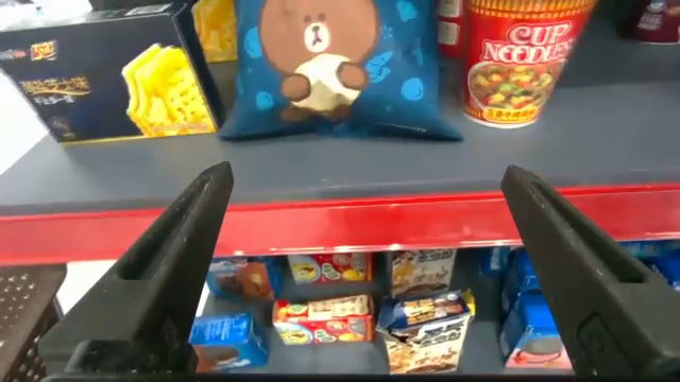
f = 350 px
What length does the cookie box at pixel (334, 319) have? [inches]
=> 5.3 in
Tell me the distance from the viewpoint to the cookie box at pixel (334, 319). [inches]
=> 19.0 in
